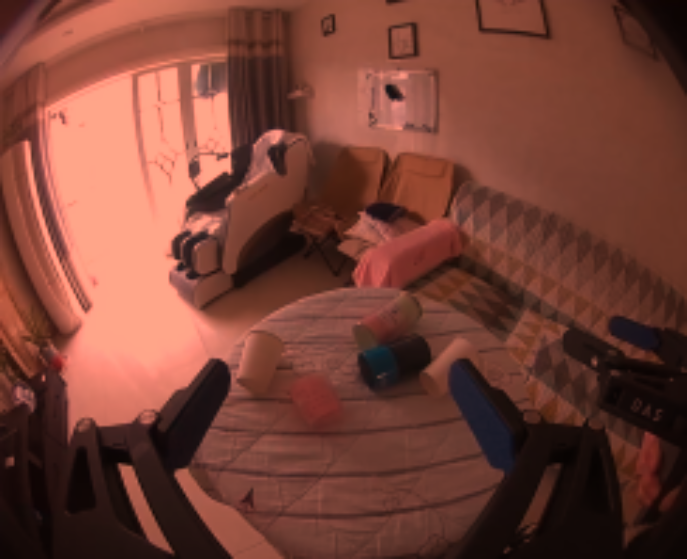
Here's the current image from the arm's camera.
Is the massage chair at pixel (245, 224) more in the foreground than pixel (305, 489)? No.
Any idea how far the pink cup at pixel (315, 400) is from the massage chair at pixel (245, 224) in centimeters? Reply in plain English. The vector from the pink cup at pixel (315, 400) to the massage chair at pixel (245, 224) has a length of 156.8 centimetres.
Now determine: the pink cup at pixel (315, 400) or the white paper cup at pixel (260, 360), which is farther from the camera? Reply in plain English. Between the white paper cup at pixel (260, 360) and the pink cup at pixel (315, 400), the one that lies farther from the camera is the white paper cup.
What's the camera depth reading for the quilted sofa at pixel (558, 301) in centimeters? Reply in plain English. From the lens, the quilted sofa at pixel (558, 301) is about 92.7 centimetres away.
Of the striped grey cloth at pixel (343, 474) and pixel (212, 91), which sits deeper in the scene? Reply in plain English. From the camera's viewpoint, the farther of the striped grey cloth at pixel (343, 474) and pixel (212, 91) is pixel (212, 91).
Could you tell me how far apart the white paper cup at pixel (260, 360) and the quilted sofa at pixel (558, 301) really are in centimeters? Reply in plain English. The estimated distance from the quilted sofa at pixel (558, 301) to the white paper cup at pixel (260, 360) is 129.0 centimetres.
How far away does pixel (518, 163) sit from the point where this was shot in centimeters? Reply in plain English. The distance from the camera to pixel (518, 163) comes out to 106.7 centimetres.
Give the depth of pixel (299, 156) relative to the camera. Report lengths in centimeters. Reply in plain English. The camera sees pixel (299, 156) at a depth of 194.4 centimetres.
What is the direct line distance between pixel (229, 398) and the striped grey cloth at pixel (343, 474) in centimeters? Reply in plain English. A straight line from pixel (229, 398) to the striped grey cloth at pixel (343, 474) would be 22.1 centimetres long.
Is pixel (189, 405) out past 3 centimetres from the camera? Yes.
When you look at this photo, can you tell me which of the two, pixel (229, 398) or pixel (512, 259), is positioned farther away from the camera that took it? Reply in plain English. Between pixel (229, 398) and pixel (512, 259), the object deeper in the scene is pixel (512, 259).
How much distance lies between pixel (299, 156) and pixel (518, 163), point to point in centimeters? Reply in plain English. Taking depth into account, pixel (299, 156) and pixel (518, 163) are 159.3 centimetres apart.
